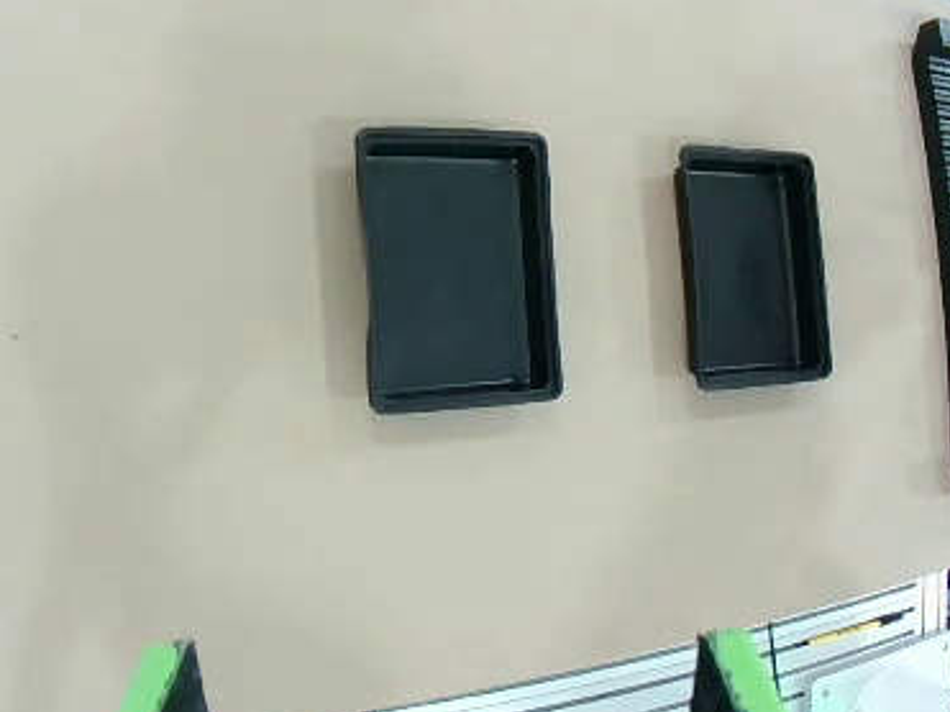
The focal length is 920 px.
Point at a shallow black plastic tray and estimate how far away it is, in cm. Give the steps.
Location: (451, 201)
Edges: (367, 272), (551, 261)
Apparent span = √((551 - 367)² + (272 - 261)²) = 184 px
True span ≈ 12.9 cm
Depth = focal length × true span / apparent span = 920 × 12.9 / 184 = 64.5 cm
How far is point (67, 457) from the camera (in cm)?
55.5
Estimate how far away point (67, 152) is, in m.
0.555
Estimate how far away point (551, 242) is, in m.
0.644
